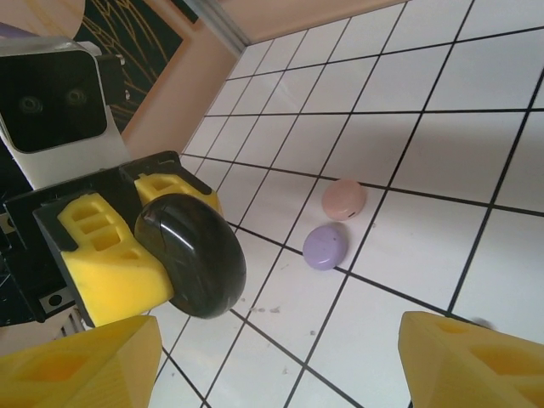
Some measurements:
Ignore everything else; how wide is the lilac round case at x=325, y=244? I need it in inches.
1.9
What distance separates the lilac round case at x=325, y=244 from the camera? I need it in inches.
13.8
